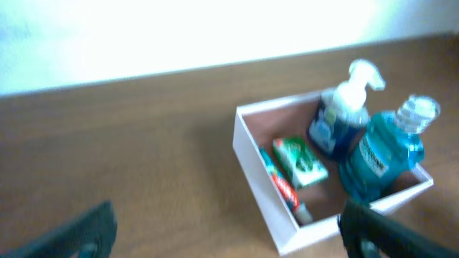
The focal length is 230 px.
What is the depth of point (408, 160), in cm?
27.3
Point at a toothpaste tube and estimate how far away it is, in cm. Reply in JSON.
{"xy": [297, 207], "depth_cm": 33.5}
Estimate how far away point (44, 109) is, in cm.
46.9
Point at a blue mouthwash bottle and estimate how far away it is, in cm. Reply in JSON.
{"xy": [388, 153], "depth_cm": 28.5}
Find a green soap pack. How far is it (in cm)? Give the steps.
Location: (305, 168)
Opposite edges: (286, 137), (313, 183)
Size in pixels = √((313 − 286)² + (183 − 137)²) = 53 px
True size ≈ 8.9 cm
Depth = focal length × true size ÷ size in pixels = 230 × 8.9 ÷ 53 = 38.6 cm
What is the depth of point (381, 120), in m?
0.29
